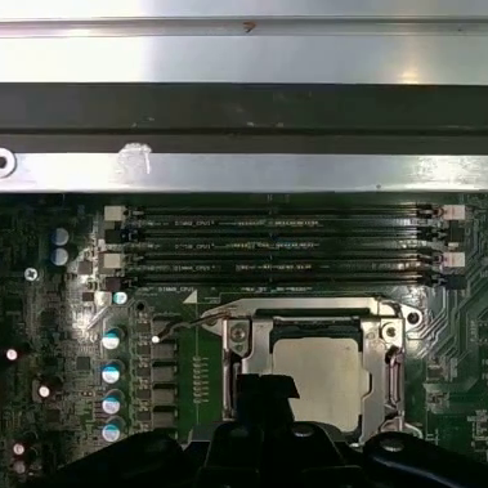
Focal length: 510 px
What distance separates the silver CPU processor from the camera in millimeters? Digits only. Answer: 232
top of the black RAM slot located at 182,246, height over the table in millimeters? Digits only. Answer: 38
